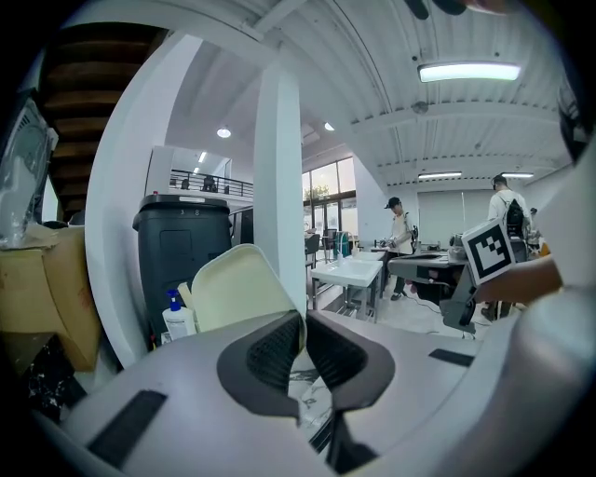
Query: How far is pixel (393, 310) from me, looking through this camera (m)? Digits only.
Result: 1.71
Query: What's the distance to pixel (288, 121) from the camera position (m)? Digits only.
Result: 0.73
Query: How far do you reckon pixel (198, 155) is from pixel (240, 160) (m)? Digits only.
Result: 1.74
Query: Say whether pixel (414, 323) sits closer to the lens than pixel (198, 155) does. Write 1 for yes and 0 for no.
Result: 1
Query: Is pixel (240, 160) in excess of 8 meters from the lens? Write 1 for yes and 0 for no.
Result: 0
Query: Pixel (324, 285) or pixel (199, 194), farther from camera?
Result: pixel (199, 194)
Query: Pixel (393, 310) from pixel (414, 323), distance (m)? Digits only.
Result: 0.42
